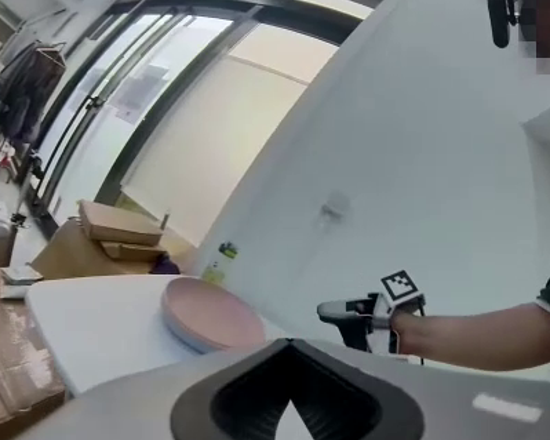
The spot at pixel (255, 53) — depth? No need to be exact. Answer: about 137 centimetres
How far is the spot at pixel (455, 254) to the spot at pixel (389, 253)? No need to be exact. Answer: about 32 centimetres
Point to the plates, then give the depth in centimetres. Answer: (207, 311), 48 centimetres
